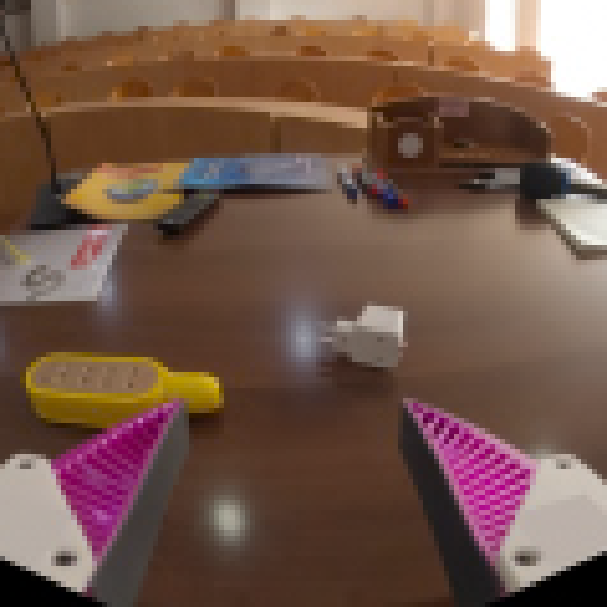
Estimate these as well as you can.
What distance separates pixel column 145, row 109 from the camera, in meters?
2.29 m.
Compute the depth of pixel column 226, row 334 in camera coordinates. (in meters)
0.46 m.
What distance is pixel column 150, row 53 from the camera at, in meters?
4.38 m.
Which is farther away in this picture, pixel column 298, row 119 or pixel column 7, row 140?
Pixel column 7, row 140.
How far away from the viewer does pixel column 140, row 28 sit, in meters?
5.08 m.
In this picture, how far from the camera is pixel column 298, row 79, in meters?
3.06 m.
